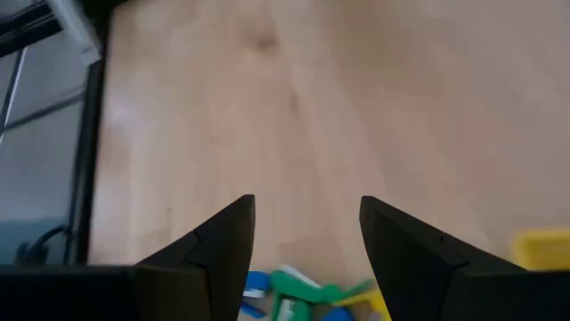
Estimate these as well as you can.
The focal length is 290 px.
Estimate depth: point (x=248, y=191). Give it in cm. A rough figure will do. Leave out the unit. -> 26
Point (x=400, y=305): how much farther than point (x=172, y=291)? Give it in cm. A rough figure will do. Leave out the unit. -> 3
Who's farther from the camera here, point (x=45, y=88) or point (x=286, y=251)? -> point (x=45, y=88)
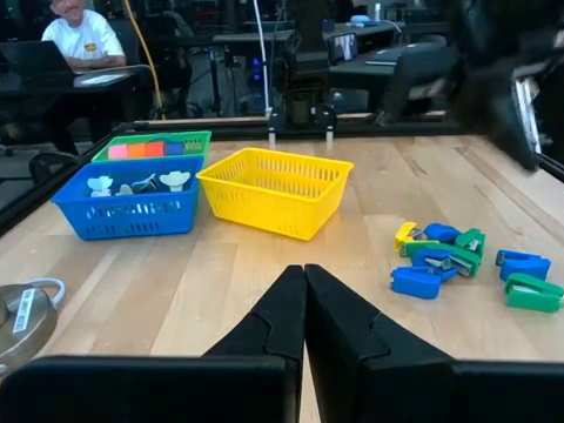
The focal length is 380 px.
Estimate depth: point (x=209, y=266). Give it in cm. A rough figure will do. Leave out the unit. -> 37
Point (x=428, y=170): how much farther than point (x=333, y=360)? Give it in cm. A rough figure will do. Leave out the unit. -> 49
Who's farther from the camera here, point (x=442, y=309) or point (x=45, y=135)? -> point (x=45, y=135)
